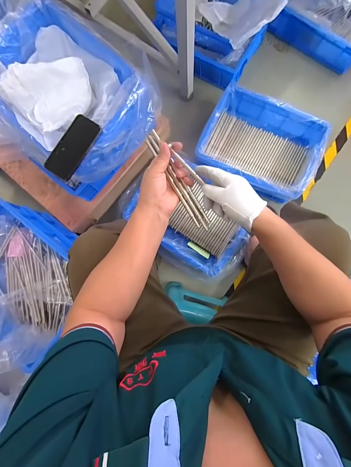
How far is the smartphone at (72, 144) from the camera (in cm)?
54.6
